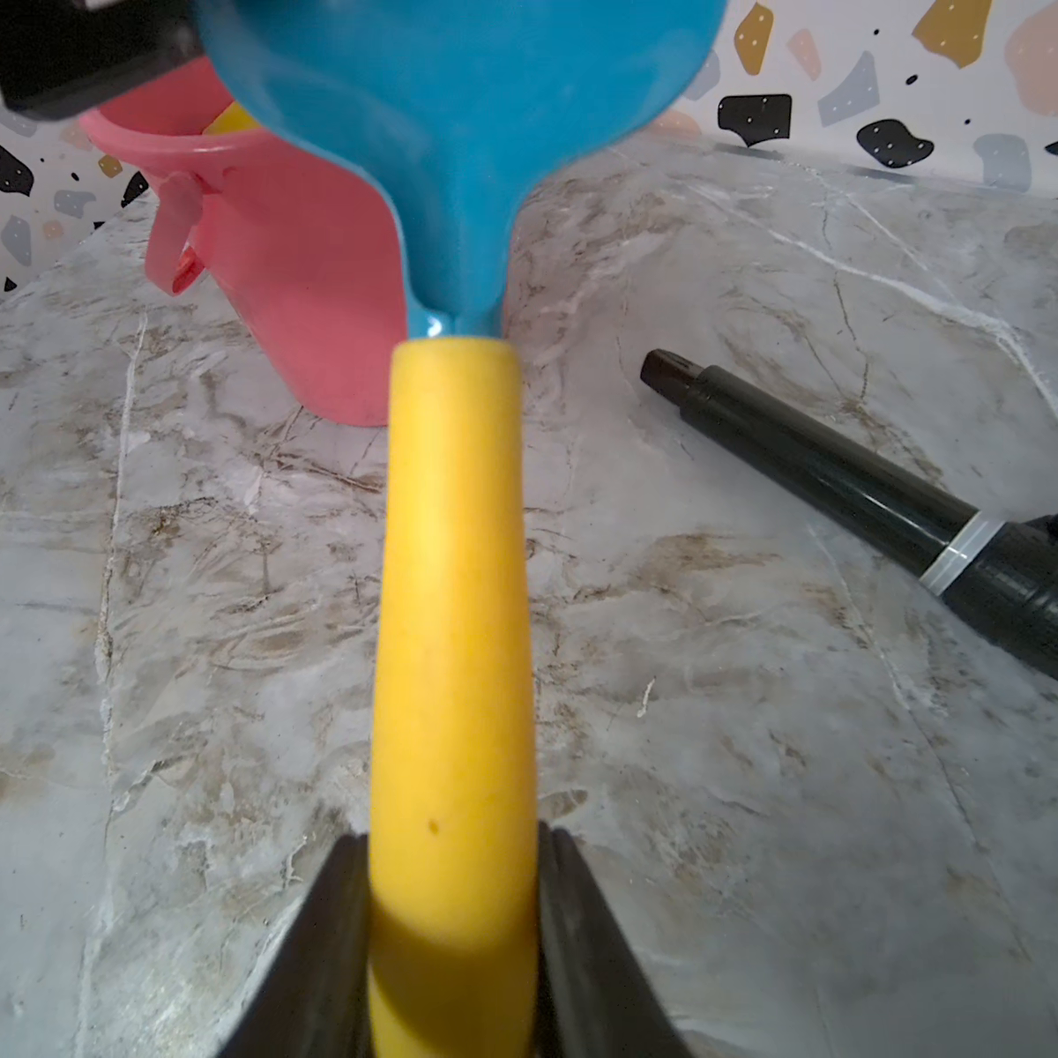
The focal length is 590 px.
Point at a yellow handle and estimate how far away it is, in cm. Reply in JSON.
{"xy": [452, 828], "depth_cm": 7.0}
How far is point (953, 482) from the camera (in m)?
0.291
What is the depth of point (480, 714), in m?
0.071
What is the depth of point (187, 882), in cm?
26.0
